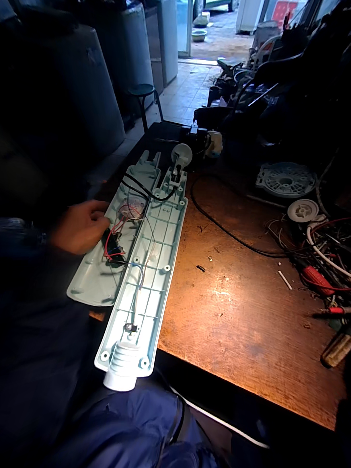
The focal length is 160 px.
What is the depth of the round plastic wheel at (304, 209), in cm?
35.5
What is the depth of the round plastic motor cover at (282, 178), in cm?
39.6
